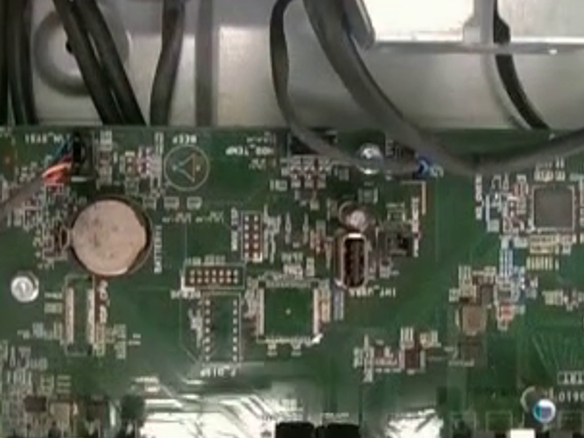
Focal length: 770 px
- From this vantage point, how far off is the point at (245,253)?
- 21.2 centimetres
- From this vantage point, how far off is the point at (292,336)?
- 21.4 centimetres
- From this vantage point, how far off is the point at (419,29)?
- 12.9 centimetres
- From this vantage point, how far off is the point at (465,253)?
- 21.5 centimetres
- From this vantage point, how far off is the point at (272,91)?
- 22.3 centimetres
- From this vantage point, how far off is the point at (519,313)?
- 21.7 centimetres
